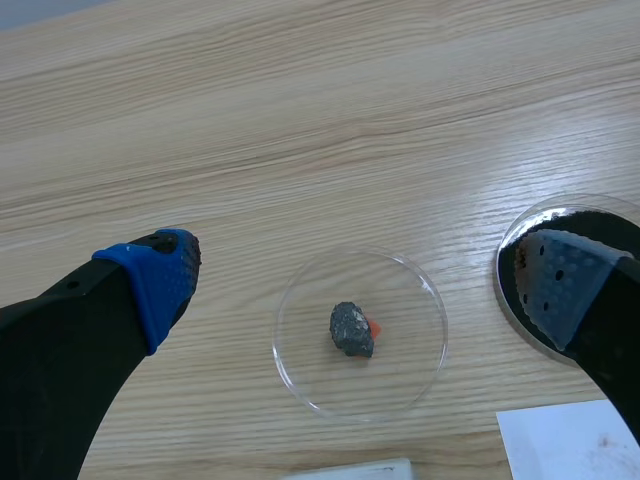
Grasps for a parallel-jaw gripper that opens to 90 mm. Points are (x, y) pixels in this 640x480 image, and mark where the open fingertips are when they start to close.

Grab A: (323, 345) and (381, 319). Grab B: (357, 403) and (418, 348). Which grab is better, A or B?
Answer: A

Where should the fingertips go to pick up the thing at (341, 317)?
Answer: [[314, 346], [389, 319]]

